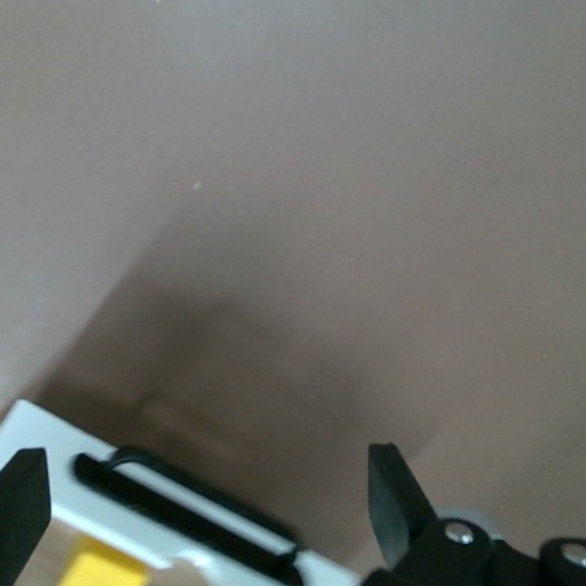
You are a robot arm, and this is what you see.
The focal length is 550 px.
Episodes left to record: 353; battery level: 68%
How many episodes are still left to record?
There are 353 episodes left to record.

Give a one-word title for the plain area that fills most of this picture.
Surface

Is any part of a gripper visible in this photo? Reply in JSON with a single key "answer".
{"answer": "yes"}

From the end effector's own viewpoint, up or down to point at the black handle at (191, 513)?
Direction: down.

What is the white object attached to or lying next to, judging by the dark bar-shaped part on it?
The white object has a black handle on it.

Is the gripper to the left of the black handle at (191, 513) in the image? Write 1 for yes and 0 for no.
0

